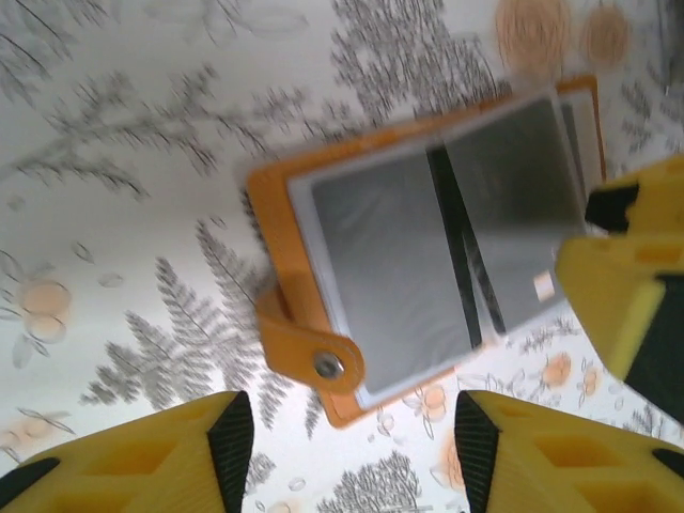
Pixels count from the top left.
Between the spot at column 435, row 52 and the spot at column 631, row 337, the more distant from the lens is the spot at column 435, row 52.
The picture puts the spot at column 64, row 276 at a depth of 0.13 m.
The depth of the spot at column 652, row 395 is 0.11 m.
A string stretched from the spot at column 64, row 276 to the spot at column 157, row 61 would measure 0.07 m.
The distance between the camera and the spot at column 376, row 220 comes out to 0.15 m.
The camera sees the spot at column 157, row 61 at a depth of 0.13 m.
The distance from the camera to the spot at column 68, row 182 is 0.13 m.
